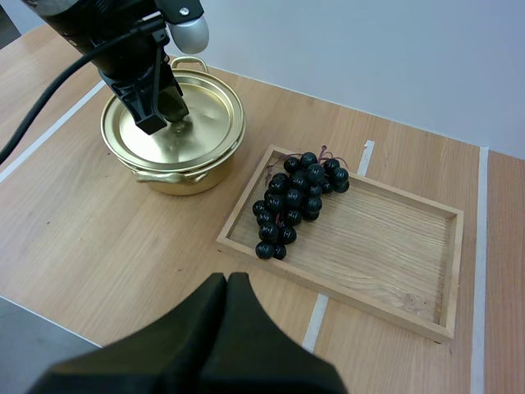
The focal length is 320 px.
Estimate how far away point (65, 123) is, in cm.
48.4
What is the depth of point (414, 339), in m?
0.330
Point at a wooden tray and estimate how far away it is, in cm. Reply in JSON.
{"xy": [380, 250], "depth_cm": 37.5}
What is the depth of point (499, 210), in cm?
42.0
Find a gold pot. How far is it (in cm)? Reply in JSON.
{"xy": [181, 160], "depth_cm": 35.8}
